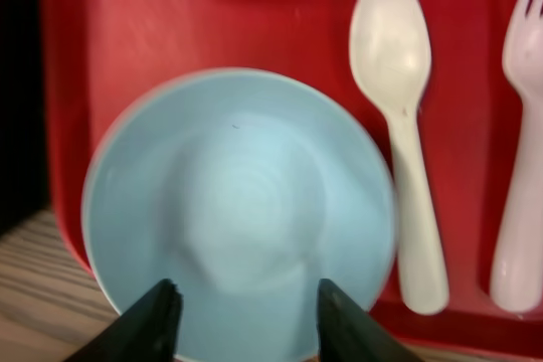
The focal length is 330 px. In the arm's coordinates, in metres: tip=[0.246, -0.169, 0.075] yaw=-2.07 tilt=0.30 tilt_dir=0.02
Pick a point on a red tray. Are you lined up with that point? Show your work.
Red tray: pixel (124, 44)
Going straight down, the gripper lands at: (266, 228)
Gap right in the picture ≈ -0.078 m
Gap up in the picture ≈ 0.089 m
Picture right, in the arm's axes = (cos(yaw), sin(yaw)) = (cos(-2.07), sin(-2.07)) = (-0.479, -0.878)
Picture up, in the arm's axes = (-sin(yaw), cos(yaw)) = (0.878, -0.479)
Move = gap right × picture right + gap up × picture up = -0.078 × (-0.479, -0.878) + 0.089 × (0.878, -0.479) = (0.116, 0.026) m
Goal = tip + move = (0.246, -0.169) + (0.116, 0.026) = (0.362, -0.143) m
Length of the move = √(0.116² + 0.026²) = 0.119 m
Lined up (within 0.02 m)? 0.119 ≥ 0.02, so no
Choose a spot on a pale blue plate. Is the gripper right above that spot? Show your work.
Pale blue plate: pixel (238, 194)
Going straight down, the gripper lands at: (266, 228)
Gap right in the picture ≈ -0.014 m
Gap up in the picture ≈ 0.017 m
Picture right, in the arm's axes = (cos(yaw), sin(yaw)) = (cos(-2.07), sin(-2.07)) = (-0.479, -0.878)
Picture up, in the arm's axes = (-sin(yaw), cos(yaw)) = (0.878, -0.479)
Move = gap right × picture right + gap up × picture up = -0.014 × (-0.479, -0.878) + 0.017 × (0.878, -0.479) = (0.022, 0.004) m
Goal = tip + move = (0.246, -0.169) + (0.022, 0.004) = (0.268, -0.165) m
Length of the move = √(0.022² + 0.004²) = 0.022 m
Lined up (within 0.02 m)? 0.022 ≥ 0.02, so no
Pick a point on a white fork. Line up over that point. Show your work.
White fork: pixel (537, 39)
Going straight down, the gripper lands at: (266, 228)
Gap right in the picture ≈ 0.110 m
Gap up in the picture ≈ 0.084 m
Picture right, in the arm's axes = (cos(yaw), sin(yaw)) = (cos(-2.07), sin(-2.07)) = (-0.479, -0.878)
Picture up, in the arm's axes = (-sin(yaw), cos(yaw)) = (0.878, -0.479)
Move = gap right × picture right + gap up × picture up = 0.110 × (-0.479, -0.878) + 0.084 × (0.878, -0.479) = (0.021, -0.137) m
Goal = tip + move = (0.246, -0.169) + (0.021, -0.137) = (0.267, -0.306) m
Length of the move = √(0.021² + (-0.137)²) = 0.139 m
Already lined up (within 0.02 m)? 0.139 ≥ 0.02, so no
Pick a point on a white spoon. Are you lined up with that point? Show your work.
White spoon: pixel (390, 51)
Going straight down, the gripper lands at: (266, 228)
Gap right in the picture ≈ 0.052 m
Gap up in the picture ≈ 0.081 m
Picture right, in the arm's axes = (cos(yaw), sin(yaw)) = (cos(-2.07), sin(-2.07)) = (-0.479, -0.878)
Picture up, in the arm's axes = (-sin(yaw), cos(yaw)) = (0.878, -0.479)
Move = gap right × picture right + gap up × picture up = 0.052 × (-0.479, -0.878) + 0.081 × (0.878, -0.479) = (0.046, -0.084) m
Goal = tip + move = (0.246, -0.169) + (0.046, -0.084) = (0.292, -0.253) m
Length of the move = √(0.046² + (-0.084)²) = 0.096 m
Lined up (within 0.02 m)? 0.096 ≥ 0.02, so no
